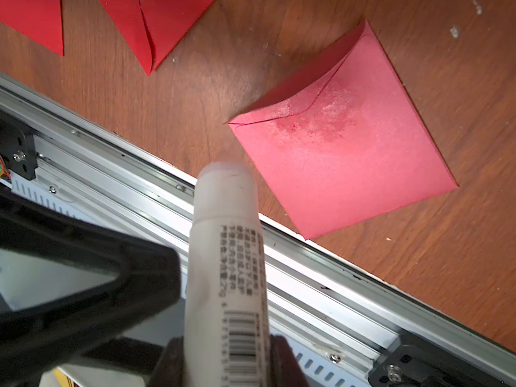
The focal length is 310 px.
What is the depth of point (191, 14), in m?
0.202
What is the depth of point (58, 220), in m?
0.093
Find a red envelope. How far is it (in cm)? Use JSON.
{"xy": [336, 141], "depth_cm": 20.0}
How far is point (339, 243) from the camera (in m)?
0.234
